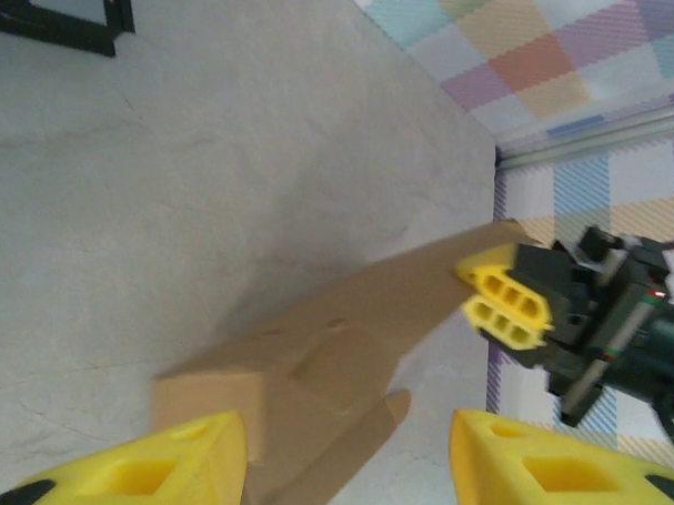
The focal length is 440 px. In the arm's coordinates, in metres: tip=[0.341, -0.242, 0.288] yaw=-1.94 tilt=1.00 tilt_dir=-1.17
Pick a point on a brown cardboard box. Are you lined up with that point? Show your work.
Brown cardboard box: at (308, 376)
Going straight down, the gripper lands at: (27, 374)
Gap right in the image: about 0.065 m
Gap up in the image: about 0.005 m
Image right, in the arm's axes = (cos(yaw), sin(yaw)) = (cos(-1.94), sin(-1.94)) = (-0.361, -0.933)
Image up, in the arm's axes = (-sin(yaw), cos(yaw)) = (0.933, -0.361)
Move = gap right * image right + gap up * image up = 0.065 * (-0.361, -0.933) + 0.005 * (0.933, -0.361) = (-0.019, -0.062) m
New position = tip + move = (0.341, -0.242) + (-0.019, -0.062) = (0.322, -0.304) m
Distance to move = sqrt((-0.019)^2 + (-0.062)^2) = 0.065 m
Lined up (within 0.02 m)? 0.065 >= 0.02, so no
